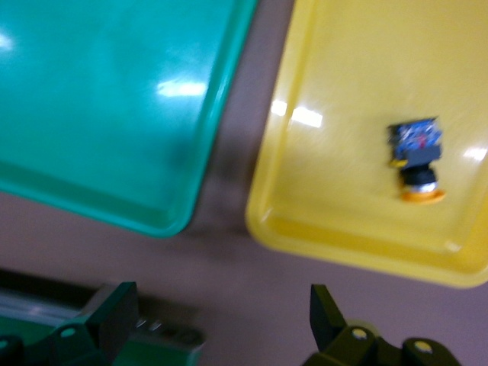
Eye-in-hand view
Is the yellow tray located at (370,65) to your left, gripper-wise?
no

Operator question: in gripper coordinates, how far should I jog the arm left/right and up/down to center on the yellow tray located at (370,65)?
12.9 cm right, 15.8 cm up

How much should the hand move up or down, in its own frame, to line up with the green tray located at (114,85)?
13.9 cm up

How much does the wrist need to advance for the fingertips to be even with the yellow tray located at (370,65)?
13.1 cm

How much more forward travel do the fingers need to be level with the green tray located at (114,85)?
13.1 cm

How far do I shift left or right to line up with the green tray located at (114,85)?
11.2 cm left

